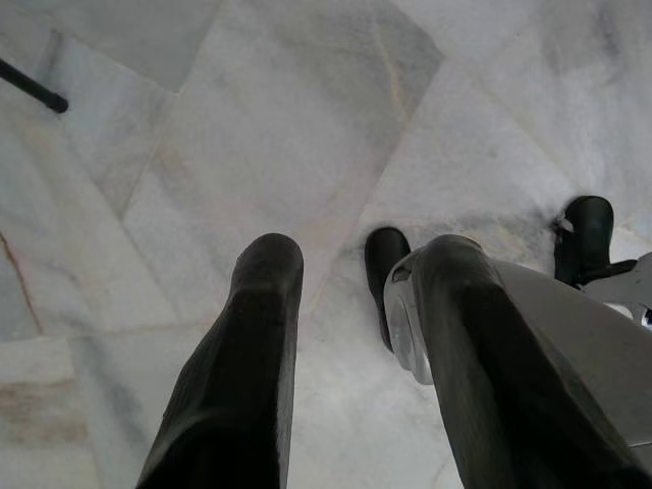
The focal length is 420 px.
farther from camera: the point at (498, 40) or the point at (92, 444)? Answer in a sentence. -> The point at (92, 444) is further away.
Depth to the point at (610, 218), please. Roughly is fine. Tell me briefly. -> Around 24 inches.
Between the point at (210, 235) and the point at (485, 157), how far is it? Roughly is fine. Tell me briefly. -> Looks like 17 inches.
I'd like to know the distance between the point at (467, 89) and the point at (498, 40). Roughly is fine. Tell me briefly. -> Somewhere around 3 inches.
Tell me the distance from the viewpoint to the point at (210, 235). Roughly is fine. Answer in a sentence. -> I'd estimate 25 inches.
Distance of the point at (610, 218) relative to the point at (92, 444)? Roughly is fine. Tell me briefly. -> Around 36 inches.
